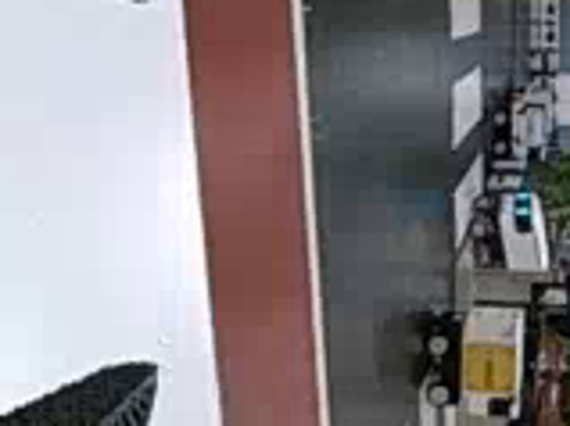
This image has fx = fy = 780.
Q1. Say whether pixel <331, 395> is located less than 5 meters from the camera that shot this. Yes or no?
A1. yes

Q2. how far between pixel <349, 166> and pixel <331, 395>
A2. Just about 1.08 meters.

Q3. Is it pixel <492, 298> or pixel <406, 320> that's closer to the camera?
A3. pixel <406, 320>

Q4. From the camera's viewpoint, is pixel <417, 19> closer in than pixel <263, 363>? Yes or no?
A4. no

